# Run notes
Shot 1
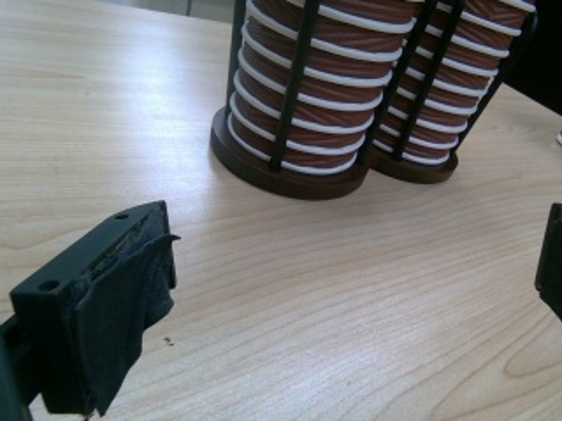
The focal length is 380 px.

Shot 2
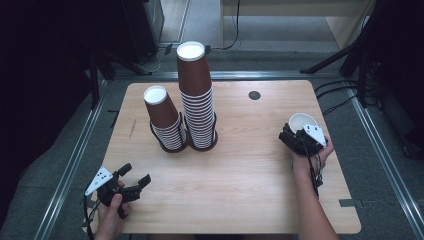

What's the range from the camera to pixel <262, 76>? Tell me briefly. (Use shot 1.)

About 20.1 centimeters from the camera.

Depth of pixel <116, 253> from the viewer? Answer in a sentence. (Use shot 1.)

I'd estimate 7.4 centimeters.

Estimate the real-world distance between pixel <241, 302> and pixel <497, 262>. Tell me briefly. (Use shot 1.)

16.0 centimeters

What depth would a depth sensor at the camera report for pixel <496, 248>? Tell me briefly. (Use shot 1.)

23.1 centimeters or so.

